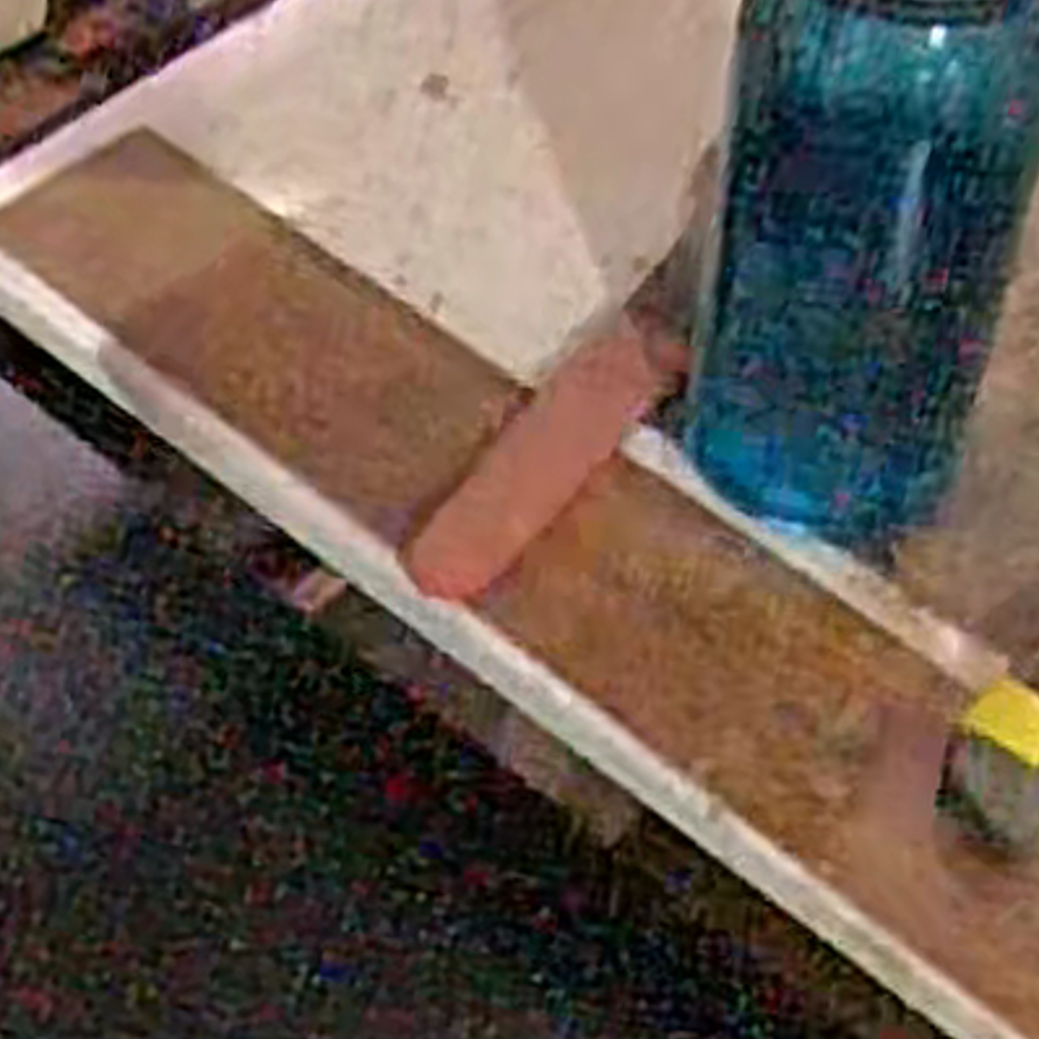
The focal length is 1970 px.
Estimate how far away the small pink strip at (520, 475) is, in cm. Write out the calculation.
Edge pixels: (648, 334), (423, 592)
Physical size ≈ 10.8 cm
Size in pixels = √((648 − 423)² + (592 − 334)²) = 342 px
Depth = focal length × physical size / size in pixels = 1970 × 10.8 / 342 = 62.2 cm
